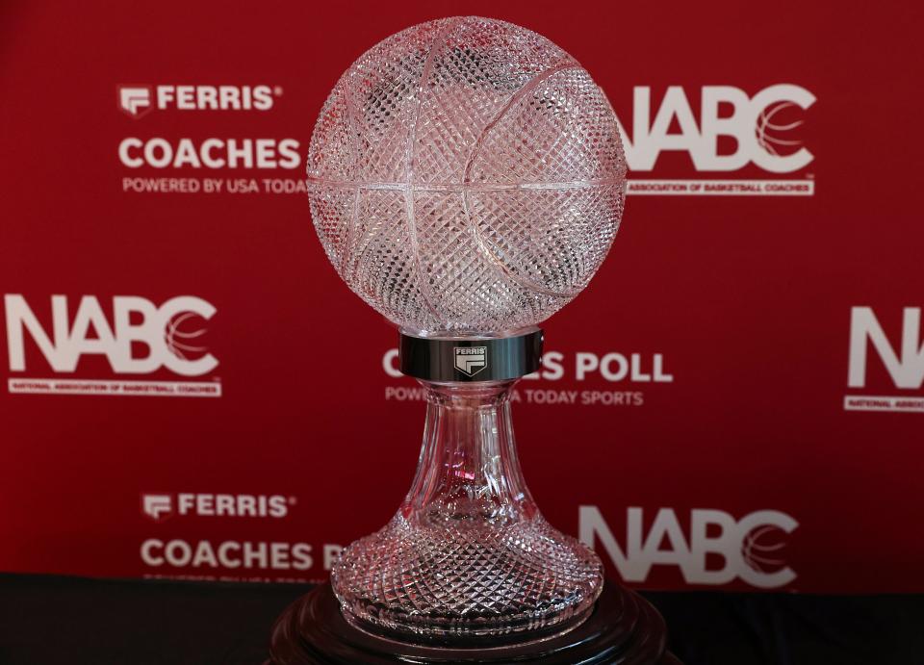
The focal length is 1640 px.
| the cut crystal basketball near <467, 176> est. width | 23 cm |
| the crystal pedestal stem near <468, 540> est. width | 20 cm |
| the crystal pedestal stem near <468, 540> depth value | 127 cm |
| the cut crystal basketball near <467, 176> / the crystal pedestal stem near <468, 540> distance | 30 cm |
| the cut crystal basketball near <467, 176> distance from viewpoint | 116 cm |
